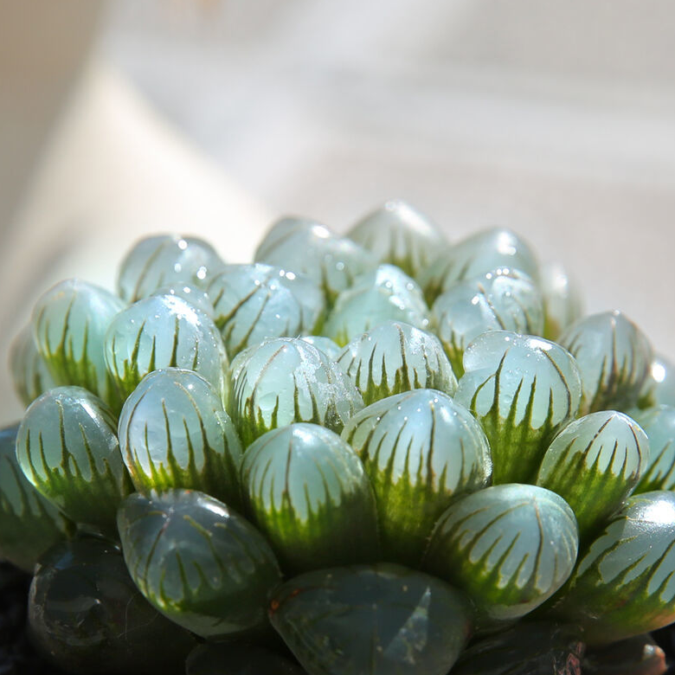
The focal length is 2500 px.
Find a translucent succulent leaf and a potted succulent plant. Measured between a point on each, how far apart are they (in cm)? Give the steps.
Translucent succulent leaf: pixel (373, 632), depth ≈ 24.6 cm
Potted succulent plant: pixel (334, 653), depth ≈ 24.7 cm
Gap across the image ≈ 0.4 cm
Depth gap = 24.7 - 24.6 = 0.1 cm
Straight-line distance = sqrt(gap across the image^2 + depth gap^2) = sqrt(0.4^2 + 0.1^2) = 0.4 cm
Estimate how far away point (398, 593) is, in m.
0.249
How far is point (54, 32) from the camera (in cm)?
42.1
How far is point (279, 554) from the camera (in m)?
0.257
